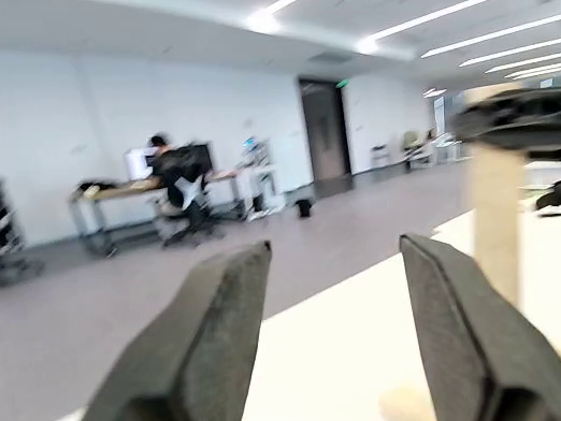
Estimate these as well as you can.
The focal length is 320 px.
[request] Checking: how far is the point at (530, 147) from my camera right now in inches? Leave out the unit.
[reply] 5.9
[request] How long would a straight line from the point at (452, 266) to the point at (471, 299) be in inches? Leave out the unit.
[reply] 0.4
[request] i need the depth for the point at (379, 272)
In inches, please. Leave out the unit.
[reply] 21.5
